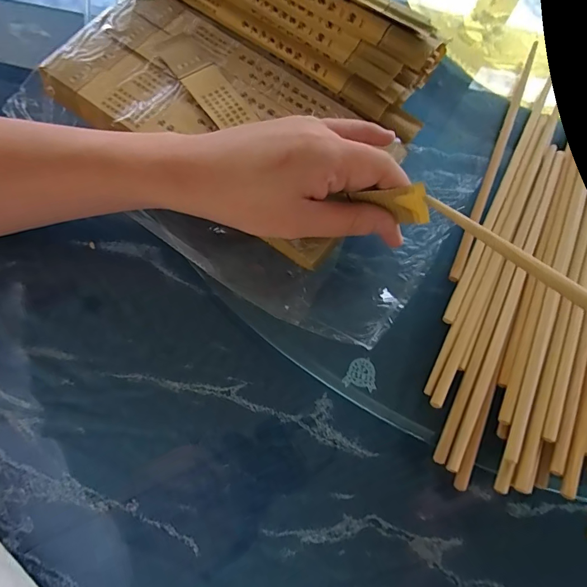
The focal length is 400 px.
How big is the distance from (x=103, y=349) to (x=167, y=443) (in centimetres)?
8.6

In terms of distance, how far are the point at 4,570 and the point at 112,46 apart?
367 mm

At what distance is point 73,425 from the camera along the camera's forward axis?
0.283 metres

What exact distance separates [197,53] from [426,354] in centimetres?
29.2

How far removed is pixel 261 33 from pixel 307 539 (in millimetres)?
383

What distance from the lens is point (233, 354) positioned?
0.305 metres

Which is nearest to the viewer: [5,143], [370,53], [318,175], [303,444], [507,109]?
[318,175]

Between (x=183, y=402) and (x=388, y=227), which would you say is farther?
(x=183, y=402)

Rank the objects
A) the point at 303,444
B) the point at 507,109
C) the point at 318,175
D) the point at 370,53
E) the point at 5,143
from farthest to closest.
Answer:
1. the point at 303,444
2. the point at 507,109
3. the point at 370,53
4. the point at 5,143
5. the point at 318,175

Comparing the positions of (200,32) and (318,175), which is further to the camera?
(200,32)

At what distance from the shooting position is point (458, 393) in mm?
260

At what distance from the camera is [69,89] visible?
314 millimetres

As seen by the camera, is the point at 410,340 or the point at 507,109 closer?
the point at 410,340

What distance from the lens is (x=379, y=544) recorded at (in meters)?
0.268

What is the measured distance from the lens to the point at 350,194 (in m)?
0.251

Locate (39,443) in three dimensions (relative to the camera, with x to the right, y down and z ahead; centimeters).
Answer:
(-17.6, 10.4, 27.8)

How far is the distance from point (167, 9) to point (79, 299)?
25.2 cm

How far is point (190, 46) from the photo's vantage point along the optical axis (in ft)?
1.054

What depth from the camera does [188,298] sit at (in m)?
0.318

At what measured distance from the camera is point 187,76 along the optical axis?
1.035ft

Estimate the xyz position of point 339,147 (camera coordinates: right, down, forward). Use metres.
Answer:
(0.025, -0.080, 0.221)

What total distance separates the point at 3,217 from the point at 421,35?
325 millimetres

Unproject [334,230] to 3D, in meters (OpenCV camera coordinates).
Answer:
(0.025, -0.039, 0.247)
